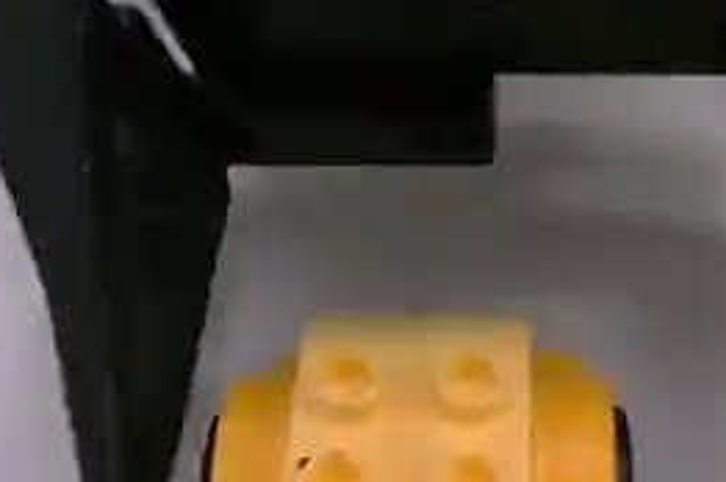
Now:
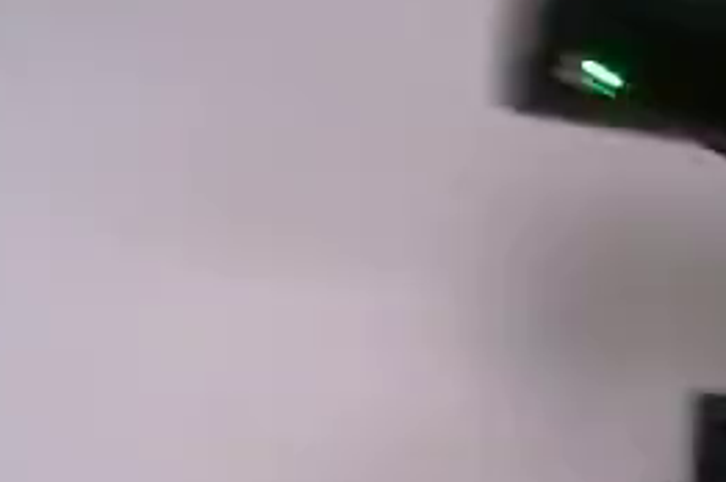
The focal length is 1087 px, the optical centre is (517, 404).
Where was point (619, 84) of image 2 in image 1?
moved
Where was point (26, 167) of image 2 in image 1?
out of view
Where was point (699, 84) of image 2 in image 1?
moved
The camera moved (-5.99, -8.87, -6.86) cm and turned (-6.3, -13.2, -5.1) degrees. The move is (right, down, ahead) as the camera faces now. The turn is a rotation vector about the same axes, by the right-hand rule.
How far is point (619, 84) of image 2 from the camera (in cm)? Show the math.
Same point in image 1: it moved, so can't triangulate
Estimated depth ≈ 20.1 cm
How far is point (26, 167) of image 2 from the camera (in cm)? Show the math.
Same point in image 1: out of view, so can't triangulate
Estimated depth ≈ 39.3 cm
